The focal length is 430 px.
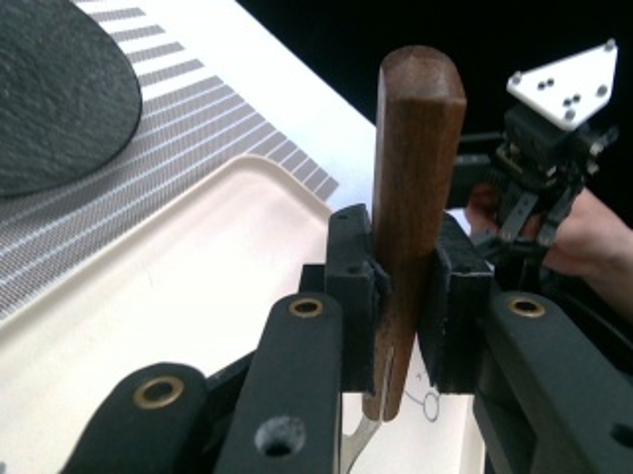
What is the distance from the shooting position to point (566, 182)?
27.3 cm

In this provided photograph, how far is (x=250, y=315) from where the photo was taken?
0.267 metres

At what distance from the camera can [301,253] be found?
1.055 feet

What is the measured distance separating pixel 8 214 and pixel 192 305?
0.102 m

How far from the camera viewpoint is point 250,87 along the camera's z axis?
41.6 centimetres

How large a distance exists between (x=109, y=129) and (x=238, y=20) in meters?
0.275

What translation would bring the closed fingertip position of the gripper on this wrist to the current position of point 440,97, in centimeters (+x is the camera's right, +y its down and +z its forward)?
(0.3, -2.5, -4.2)

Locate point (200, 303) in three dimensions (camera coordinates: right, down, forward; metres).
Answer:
(-0.066, 0.038, 0.253)

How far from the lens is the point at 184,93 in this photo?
35.9 centimetres

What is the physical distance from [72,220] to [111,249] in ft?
0.108

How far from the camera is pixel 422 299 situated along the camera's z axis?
92 mm

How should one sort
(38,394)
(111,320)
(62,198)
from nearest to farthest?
(38,394) < (111,320) < (62,198)

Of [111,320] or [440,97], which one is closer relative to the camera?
[440,97]

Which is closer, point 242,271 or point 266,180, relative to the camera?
point 242,271

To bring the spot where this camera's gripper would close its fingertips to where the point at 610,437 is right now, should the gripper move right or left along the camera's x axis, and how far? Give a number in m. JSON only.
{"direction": "right", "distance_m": 0.016}

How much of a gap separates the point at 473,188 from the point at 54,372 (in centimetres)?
28.6

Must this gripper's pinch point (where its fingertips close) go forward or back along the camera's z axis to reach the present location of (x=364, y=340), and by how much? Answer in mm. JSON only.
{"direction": "back", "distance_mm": 28}

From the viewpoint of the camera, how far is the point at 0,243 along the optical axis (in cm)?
21.7

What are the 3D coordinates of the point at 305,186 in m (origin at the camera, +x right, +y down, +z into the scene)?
(-0.008, -0.041, 0.350)

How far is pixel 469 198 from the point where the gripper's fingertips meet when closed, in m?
0.247

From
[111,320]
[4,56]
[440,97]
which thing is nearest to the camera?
[440,97]

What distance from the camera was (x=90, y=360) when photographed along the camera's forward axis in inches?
8.07

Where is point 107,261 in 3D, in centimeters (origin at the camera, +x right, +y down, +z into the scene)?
(-11.0, 1.3, 23.4)

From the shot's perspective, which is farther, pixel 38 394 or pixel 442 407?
pixel 442 407

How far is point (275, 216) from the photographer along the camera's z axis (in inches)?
12.96

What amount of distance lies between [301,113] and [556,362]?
40.9 centimetres

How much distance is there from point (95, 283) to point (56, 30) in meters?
0.187
